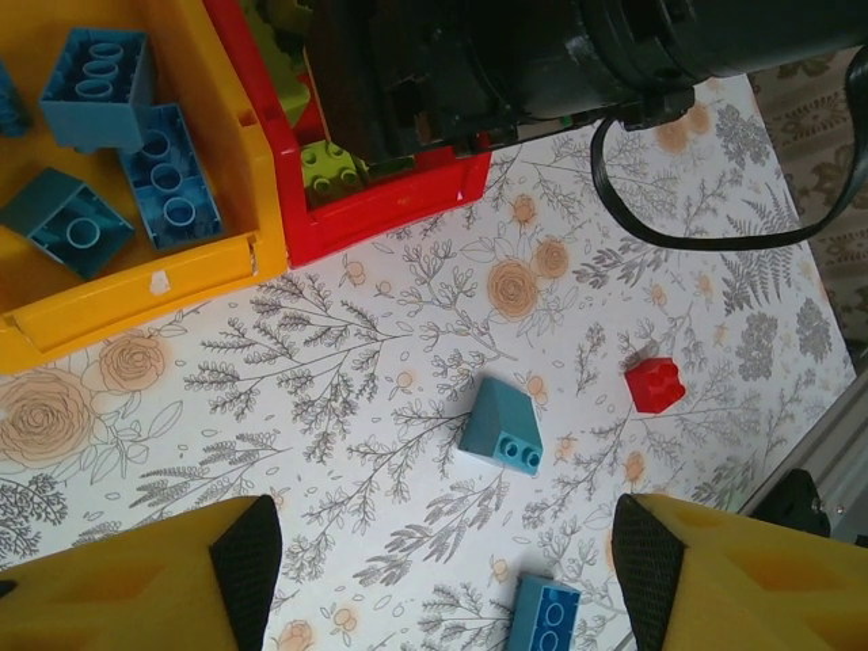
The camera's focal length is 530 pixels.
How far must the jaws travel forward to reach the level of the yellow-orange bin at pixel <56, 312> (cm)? 11.0 centimetres
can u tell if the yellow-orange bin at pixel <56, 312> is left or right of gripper left
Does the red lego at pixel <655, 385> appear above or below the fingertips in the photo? above
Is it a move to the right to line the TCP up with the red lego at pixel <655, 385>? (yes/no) yes
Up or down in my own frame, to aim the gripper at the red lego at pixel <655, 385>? down
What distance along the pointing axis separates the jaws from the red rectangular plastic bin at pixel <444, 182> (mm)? 221 millimetres
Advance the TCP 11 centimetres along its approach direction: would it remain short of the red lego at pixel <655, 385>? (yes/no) yes
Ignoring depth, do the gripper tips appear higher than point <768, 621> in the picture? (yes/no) yes
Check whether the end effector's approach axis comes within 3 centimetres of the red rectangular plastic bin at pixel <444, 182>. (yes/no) yes
